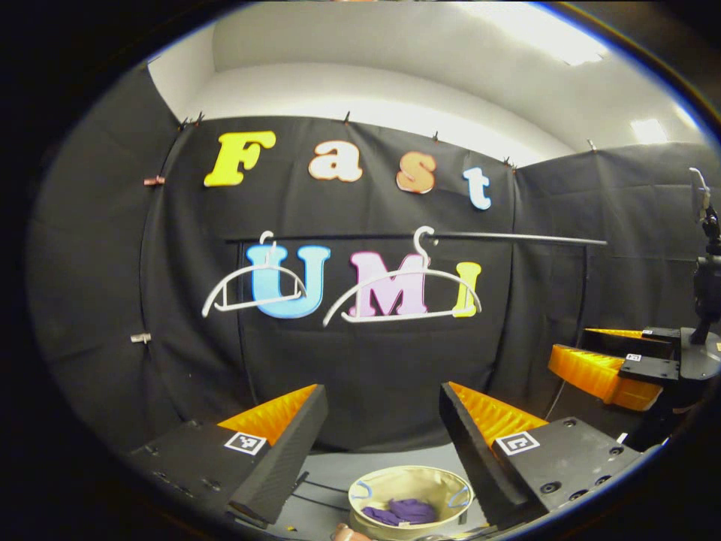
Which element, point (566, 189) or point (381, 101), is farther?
point (381, 101)

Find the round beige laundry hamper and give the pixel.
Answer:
[384,480]

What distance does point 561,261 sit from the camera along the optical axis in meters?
0.85

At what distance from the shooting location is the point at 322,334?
35.35 inches

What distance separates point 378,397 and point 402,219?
0.90m

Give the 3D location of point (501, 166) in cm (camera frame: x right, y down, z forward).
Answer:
(82.8, -72.2, 113.9)

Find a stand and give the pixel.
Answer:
[708,270]

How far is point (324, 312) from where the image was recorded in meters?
0.91

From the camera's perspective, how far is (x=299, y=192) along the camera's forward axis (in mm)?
907

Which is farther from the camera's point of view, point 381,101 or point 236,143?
point 381,101

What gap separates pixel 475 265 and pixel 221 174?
1.23 metres

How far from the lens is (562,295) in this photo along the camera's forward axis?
2.677 ft

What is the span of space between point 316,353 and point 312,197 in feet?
2.30

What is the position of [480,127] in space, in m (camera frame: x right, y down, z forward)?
(0.838, -1.201, 1.300)

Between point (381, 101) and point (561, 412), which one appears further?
point (381, 101)

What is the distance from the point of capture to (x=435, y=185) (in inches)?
40.90

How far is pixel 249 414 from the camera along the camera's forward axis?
0.09 metres

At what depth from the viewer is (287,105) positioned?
1.03 m

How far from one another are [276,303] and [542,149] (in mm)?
2454

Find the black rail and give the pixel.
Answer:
(503, 237)
